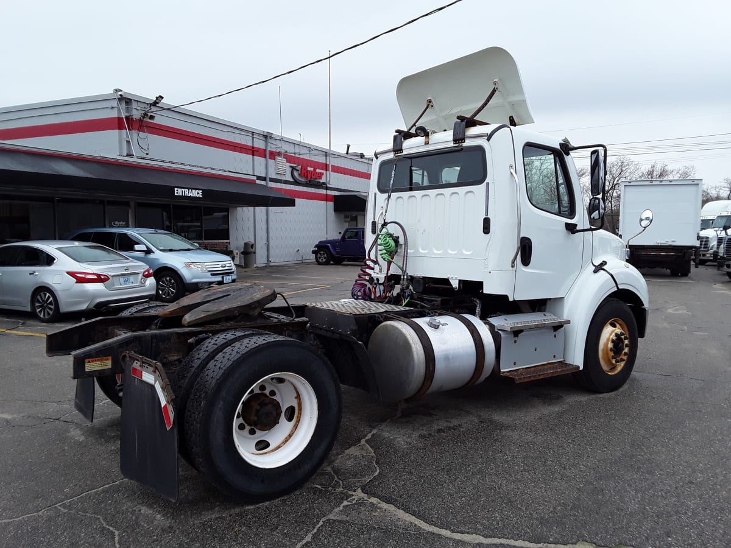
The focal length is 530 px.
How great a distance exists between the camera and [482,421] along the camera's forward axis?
15.3 feet

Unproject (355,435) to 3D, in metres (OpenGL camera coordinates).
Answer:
(-0.08, -1.31, -4.29)

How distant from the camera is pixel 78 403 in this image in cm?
402

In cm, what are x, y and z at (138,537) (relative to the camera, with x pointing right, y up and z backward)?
(-123, -143, -286)

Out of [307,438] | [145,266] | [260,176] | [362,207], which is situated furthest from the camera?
[362,207]

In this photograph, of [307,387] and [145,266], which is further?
[145,266]

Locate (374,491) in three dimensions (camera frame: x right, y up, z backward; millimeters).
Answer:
(57, -1389, -3381)

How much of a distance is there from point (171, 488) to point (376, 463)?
58.3 inches

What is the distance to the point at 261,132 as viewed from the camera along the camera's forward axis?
74.5ft

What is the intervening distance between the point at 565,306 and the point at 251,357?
3386 mm

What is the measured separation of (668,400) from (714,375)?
55.8 inches

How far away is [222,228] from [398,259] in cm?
1731

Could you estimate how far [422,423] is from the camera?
458 centimetres

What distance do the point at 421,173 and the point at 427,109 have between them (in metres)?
0.87

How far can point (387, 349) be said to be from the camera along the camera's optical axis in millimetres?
4238

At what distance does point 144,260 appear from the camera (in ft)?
40.8

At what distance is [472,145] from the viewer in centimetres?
485

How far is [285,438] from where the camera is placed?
343 cm

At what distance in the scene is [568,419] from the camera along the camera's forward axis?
4691 mm

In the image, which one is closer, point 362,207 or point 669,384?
point 669,384

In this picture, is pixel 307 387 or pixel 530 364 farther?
pixel 530 364

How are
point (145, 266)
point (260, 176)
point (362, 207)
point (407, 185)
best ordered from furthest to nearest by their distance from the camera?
point (362, 207), point (260, 176), point (145, 266), point (407, 185)

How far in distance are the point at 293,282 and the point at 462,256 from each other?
1225 centimetres
